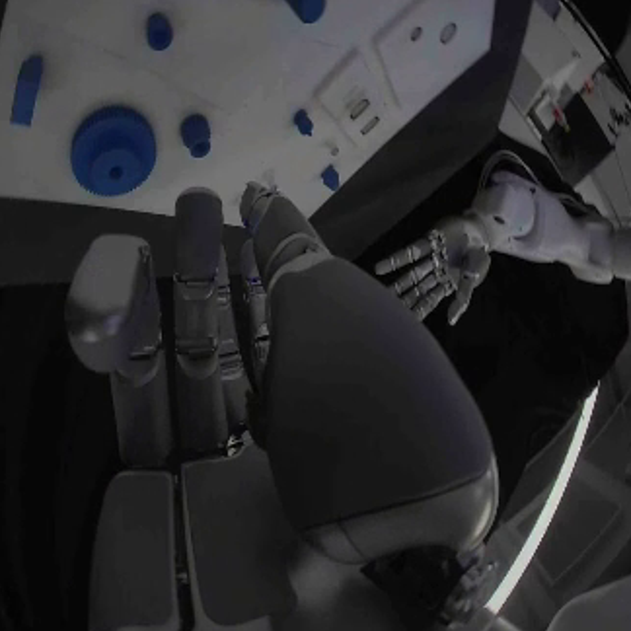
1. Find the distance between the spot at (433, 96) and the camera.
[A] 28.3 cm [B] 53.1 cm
[A]
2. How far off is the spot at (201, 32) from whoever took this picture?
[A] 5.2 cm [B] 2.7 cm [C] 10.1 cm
[C]
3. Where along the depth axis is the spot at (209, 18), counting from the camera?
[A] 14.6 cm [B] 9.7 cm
[B]
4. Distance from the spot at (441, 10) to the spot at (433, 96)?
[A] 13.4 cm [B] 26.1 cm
[A]
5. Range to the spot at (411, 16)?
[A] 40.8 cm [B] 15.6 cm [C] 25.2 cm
[B]
